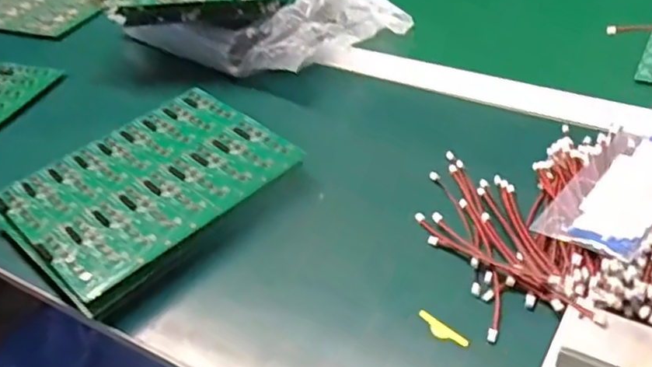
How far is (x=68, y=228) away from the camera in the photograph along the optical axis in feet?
1.64

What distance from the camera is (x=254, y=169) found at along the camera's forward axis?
523 mm

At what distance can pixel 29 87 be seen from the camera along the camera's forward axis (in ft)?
2.32

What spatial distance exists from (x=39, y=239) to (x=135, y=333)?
10.5 centimetres

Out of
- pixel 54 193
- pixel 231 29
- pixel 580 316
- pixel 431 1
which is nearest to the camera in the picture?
pixel 580 316

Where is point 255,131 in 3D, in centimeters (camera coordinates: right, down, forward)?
(-5.9, -4.6, 55.9)

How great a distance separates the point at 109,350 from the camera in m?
0.72

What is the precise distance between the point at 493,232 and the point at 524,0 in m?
1.06

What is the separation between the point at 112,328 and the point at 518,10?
1196mm

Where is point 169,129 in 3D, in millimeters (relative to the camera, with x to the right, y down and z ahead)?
(-136, -49, 582)

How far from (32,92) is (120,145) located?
0.20 meters

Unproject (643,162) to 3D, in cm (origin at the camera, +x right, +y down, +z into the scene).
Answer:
(23.6, -1.6, 43.4)

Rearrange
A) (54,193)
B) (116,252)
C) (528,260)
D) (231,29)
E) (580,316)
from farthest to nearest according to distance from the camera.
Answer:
(231,29), (54,193), (116,252), (528,260), (580,316)

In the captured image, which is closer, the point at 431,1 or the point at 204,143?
the point at 204,143

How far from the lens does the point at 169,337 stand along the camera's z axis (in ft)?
1.49

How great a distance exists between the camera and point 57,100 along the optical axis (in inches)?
28.33

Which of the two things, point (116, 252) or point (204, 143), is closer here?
point (116, 252)

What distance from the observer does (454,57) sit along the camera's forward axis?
1.43 metres

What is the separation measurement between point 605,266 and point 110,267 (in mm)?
338

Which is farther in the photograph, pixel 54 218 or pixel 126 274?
pixel 54 218

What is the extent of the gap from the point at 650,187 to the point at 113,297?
380 mm

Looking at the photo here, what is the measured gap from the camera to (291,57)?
0.60 meters

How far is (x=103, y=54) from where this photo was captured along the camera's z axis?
0.76 meters
